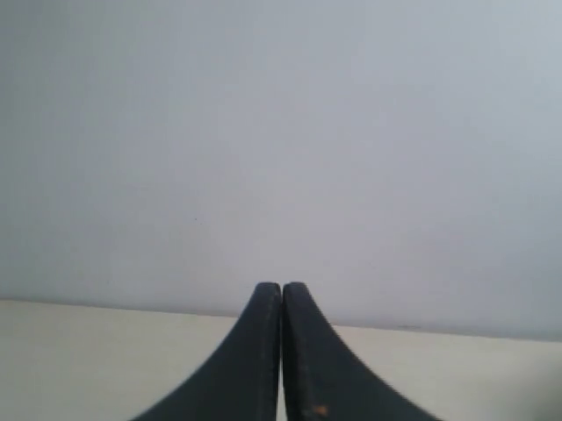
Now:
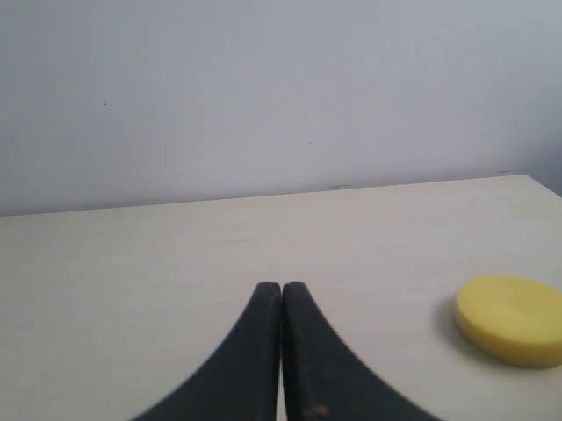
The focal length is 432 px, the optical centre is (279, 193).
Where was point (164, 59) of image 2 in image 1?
[257, 190]
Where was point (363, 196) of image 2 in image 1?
[437, 348]
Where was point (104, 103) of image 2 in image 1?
[198, 222]
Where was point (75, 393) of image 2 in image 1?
out of view
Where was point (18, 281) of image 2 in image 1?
[92, 389]
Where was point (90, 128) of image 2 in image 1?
[180, 241]
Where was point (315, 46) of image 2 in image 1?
[400, 195]
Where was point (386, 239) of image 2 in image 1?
[461, 410]
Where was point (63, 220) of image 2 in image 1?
[140, 323]
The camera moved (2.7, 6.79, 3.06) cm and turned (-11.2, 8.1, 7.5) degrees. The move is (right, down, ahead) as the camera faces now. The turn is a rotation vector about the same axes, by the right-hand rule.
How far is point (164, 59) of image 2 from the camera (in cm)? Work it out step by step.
Same point in image 1: (257, 190)
Lens distortion: small
With the camera's turn undone = (257, 190) rotated by (11.2, -8.1, -7.5) degrees = (188, 111)
Parallax in y = 111 - 59 = 52 px
Pixels from centre = 111 - 193 = -82 px
Depth = (focal length * move down - pixels from centre * move ahead) / parallax = (432 * 6.79 - (-82) * 3.06) / 52 = (2933.28 - (-250.92)) / 52 = 3184.2 / 52 = 61.2 cm
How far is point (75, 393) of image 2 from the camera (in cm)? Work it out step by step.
Same point in image 1: out of view, so can't triangulate
Depth ~ 37.4 cm
